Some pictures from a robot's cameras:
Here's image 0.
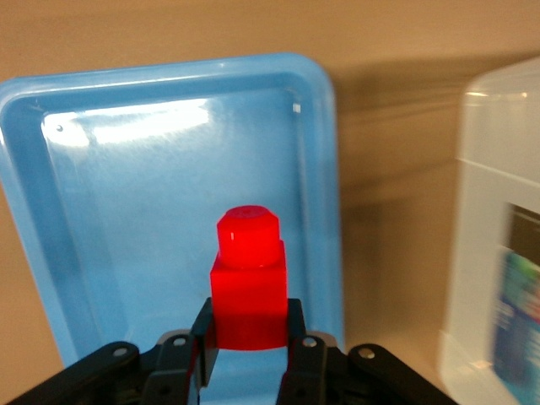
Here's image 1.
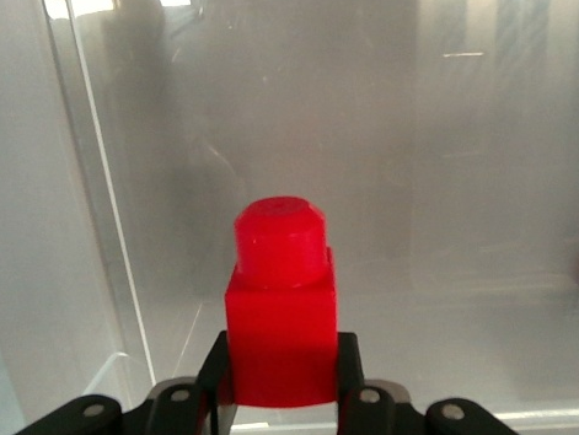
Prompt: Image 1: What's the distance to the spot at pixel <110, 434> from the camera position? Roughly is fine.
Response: 111 millimeters

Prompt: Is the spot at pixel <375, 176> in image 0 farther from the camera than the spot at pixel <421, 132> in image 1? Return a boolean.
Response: True

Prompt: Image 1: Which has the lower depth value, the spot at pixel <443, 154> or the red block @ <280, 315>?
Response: The red block @ <280, 315>

